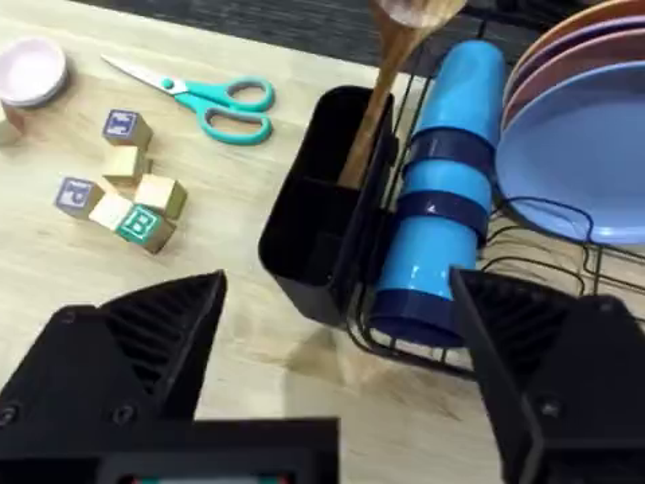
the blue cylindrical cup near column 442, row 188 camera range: 36.1 centimetres.
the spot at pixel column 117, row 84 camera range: 51.9 centimetres.
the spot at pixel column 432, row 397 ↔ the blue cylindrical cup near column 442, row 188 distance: 17.0 centimetres.
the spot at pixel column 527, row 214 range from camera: 41.5 centimetres.
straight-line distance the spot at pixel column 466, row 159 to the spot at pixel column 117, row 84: 37.2 centimetres.
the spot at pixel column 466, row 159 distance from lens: 37.0 centimetres.
